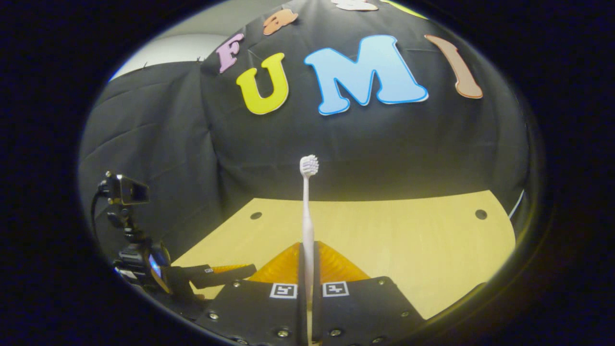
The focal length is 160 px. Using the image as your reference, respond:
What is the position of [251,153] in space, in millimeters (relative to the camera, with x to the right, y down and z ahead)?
(-287, -138, 733)

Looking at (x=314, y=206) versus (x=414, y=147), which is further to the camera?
(x=314, y=206)

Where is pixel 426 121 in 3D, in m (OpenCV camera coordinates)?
(0.350, -0.189, 0.328)

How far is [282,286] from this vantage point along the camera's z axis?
6.3 cm

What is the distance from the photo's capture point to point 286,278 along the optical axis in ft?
0.253

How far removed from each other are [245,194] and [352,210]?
2.222ft

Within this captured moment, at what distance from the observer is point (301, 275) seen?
3.24 inches

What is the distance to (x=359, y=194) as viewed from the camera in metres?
0.552

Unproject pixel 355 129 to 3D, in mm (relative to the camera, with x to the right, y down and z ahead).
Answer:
(154, -178, 459)

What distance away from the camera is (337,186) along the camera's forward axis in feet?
1.921

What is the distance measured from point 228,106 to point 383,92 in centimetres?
74.6

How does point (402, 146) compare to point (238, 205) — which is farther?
point (238, 205)

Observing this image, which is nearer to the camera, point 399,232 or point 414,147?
point 399,232

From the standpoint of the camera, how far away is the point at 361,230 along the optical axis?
0.401 meters

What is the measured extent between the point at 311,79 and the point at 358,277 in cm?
60.9

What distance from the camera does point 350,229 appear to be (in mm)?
419

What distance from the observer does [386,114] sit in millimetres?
386

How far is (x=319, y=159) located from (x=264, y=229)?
35.8 cm

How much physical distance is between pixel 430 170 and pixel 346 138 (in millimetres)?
313

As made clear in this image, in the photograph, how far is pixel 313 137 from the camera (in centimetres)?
54.8

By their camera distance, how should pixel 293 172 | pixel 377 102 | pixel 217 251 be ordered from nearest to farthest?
pixel 377 102 → pixel 217 251 → pixel 293 172

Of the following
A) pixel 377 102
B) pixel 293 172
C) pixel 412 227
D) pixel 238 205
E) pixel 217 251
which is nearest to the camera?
pixel 412 227

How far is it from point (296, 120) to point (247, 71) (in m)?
0.423
